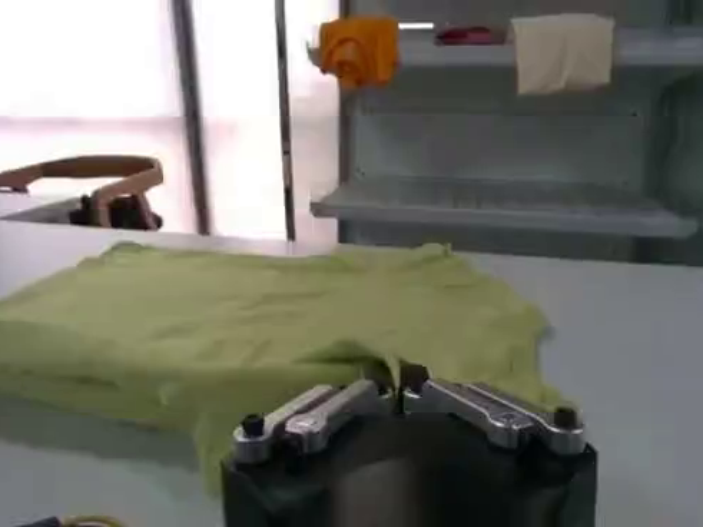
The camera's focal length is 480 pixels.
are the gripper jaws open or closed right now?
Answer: closed, or nearly so
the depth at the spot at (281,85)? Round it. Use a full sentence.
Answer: The estimated depth of the spot at (281,85) from the camera is 105 cm.
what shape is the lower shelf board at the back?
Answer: long, flat and rectangular
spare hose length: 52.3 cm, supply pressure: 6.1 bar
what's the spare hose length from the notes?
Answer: The spare hose is 52.3 cm long.
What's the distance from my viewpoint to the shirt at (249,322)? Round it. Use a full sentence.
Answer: The shirt at (249,322) has a depth from the camera of 43 cm.
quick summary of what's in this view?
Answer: A gripper is at a green garment spread on a white table, with a chair by a bright window and cloths hanging on a metal shelf behind.
